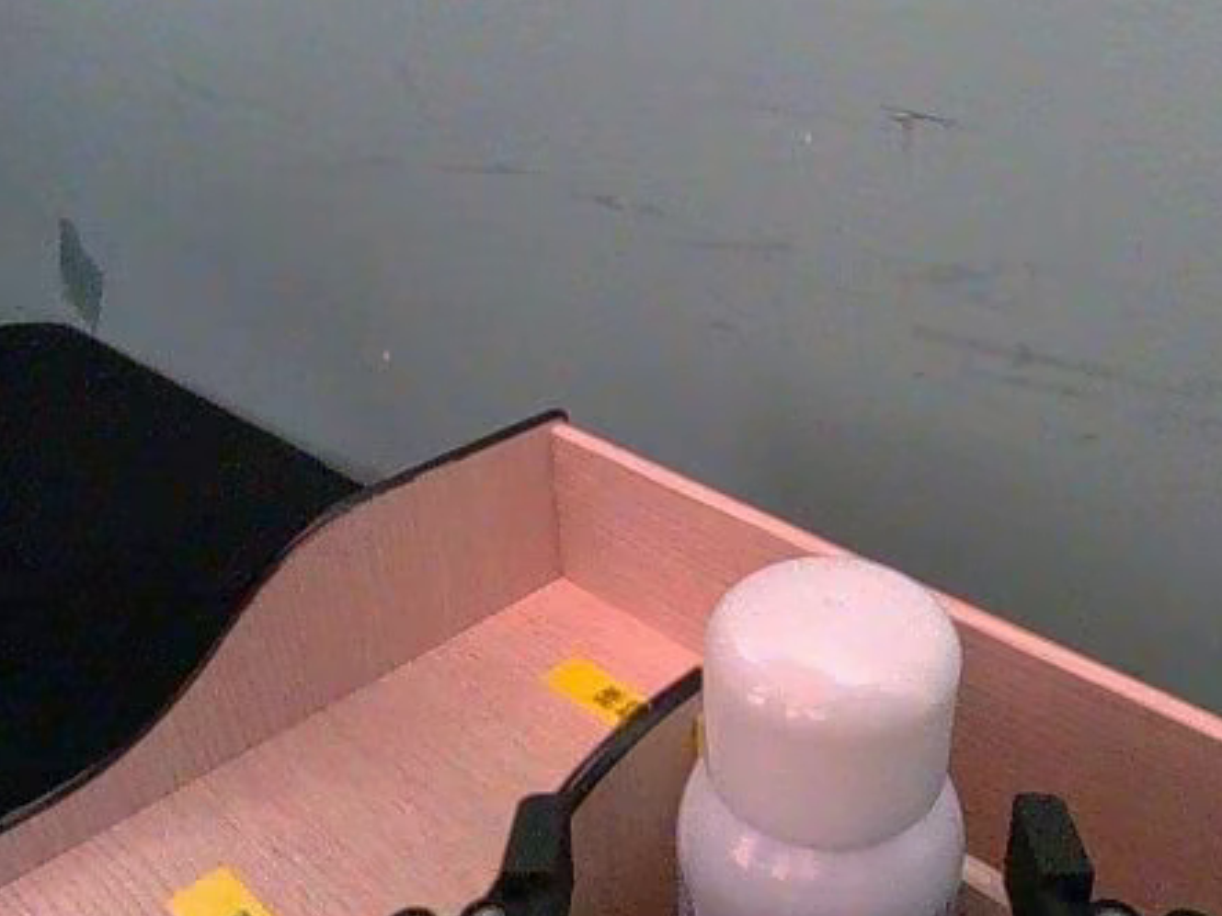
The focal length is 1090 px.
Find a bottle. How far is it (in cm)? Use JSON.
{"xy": [817, 834], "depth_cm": 14.6}
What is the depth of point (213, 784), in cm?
26.6
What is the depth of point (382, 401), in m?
0.533
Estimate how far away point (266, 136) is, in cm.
50.0
